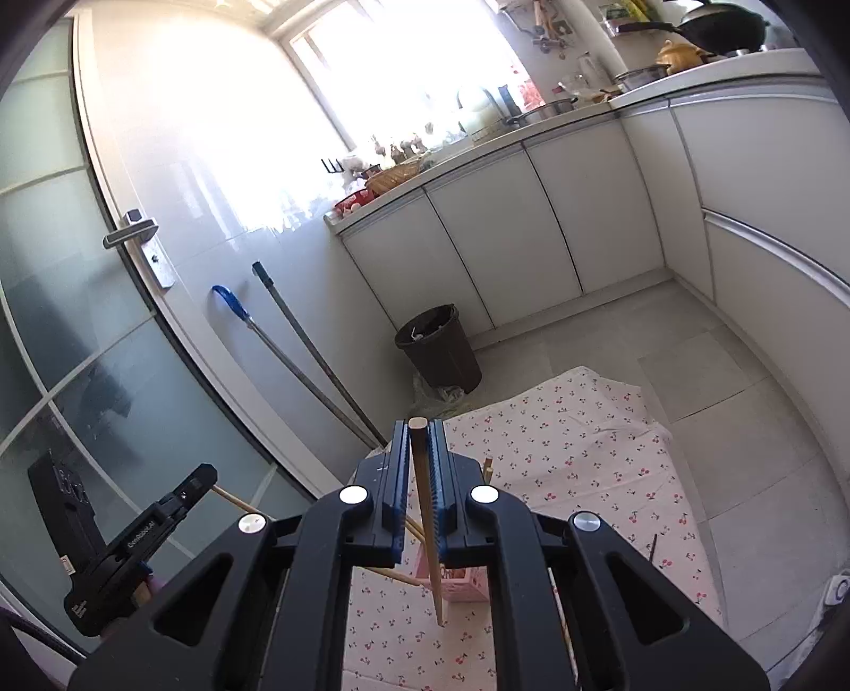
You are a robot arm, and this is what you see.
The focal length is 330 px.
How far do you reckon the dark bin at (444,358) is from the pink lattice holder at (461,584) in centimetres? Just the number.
86.9
